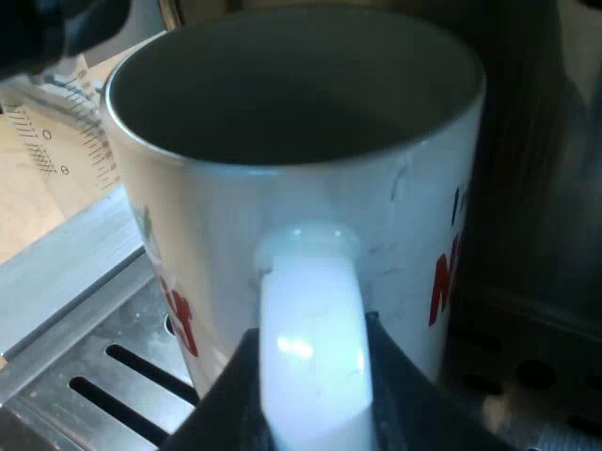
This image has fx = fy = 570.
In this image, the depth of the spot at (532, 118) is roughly 152 millimetres.
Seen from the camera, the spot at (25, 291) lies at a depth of 238 millimetres.
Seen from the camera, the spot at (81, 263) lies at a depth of 247 millimetres.
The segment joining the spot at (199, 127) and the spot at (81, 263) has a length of 120 millimetres.
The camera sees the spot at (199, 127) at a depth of 156 millimetres.
